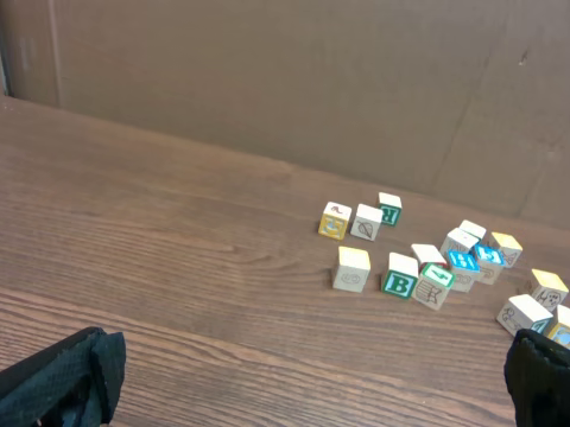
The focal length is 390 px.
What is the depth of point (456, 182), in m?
0.619
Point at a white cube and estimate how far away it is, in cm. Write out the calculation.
Location: (525, 314)
Opposite edges: (510, 333), (536, 302)
Apparent size = √((536 − 510)² + (333 − 302)²) = 40 px
Real size ≈ 3.9 cm
Distance from the camera = focal length × real size / apparent size = 390 × 3.9 / 40 = 38.0 cm
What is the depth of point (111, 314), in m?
0.299
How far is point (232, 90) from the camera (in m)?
0.612
